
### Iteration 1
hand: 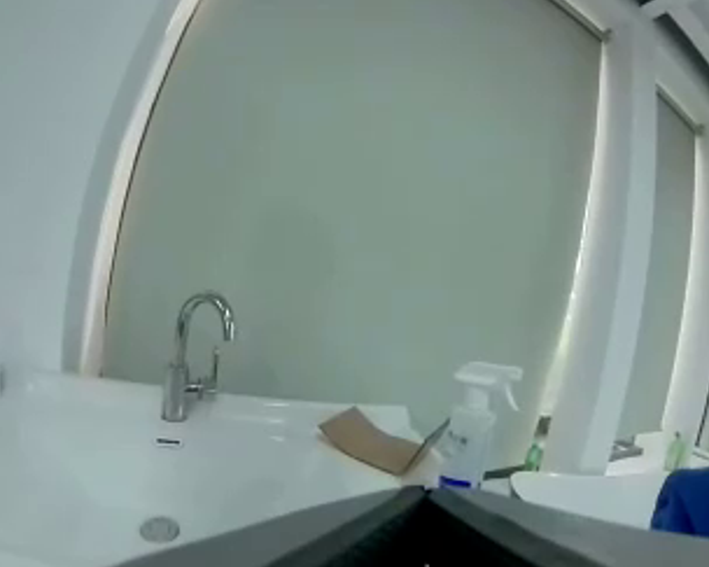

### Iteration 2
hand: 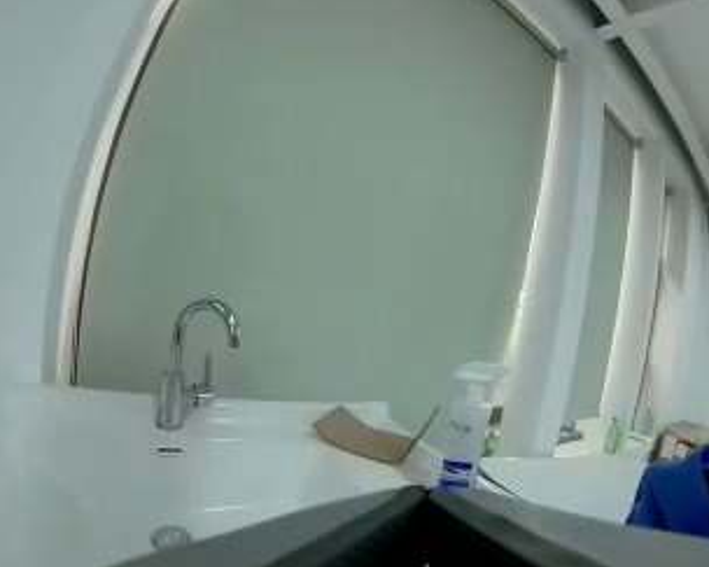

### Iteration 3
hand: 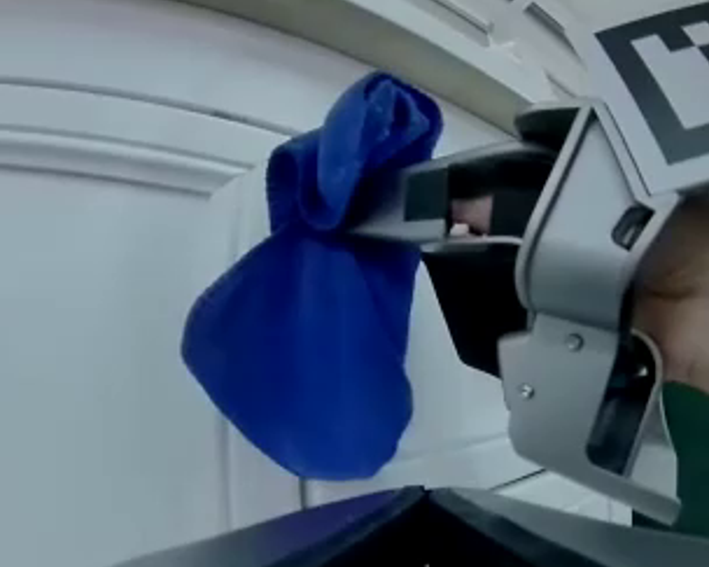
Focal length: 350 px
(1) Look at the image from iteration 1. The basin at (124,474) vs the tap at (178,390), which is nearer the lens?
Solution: The basin
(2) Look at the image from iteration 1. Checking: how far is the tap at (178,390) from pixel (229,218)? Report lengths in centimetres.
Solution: About 45.4 centimeters
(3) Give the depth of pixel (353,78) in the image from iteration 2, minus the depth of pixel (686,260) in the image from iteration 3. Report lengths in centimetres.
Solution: 98.7 centimeters
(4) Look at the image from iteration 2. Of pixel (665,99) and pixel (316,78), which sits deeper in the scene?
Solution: Pixel (665,99)
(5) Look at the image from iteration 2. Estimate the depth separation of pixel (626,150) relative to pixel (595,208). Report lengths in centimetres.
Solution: About 49.0 centimeters
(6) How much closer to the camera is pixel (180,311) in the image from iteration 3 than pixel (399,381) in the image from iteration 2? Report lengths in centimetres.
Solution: 101.6 centimeters
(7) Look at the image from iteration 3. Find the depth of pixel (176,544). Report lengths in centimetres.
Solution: About 13.5 centimeters
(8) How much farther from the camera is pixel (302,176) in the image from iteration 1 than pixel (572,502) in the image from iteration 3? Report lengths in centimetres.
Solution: 74.7 centimeters
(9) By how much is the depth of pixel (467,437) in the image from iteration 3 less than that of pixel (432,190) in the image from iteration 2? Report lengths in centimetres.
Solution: 102.1 centimeters
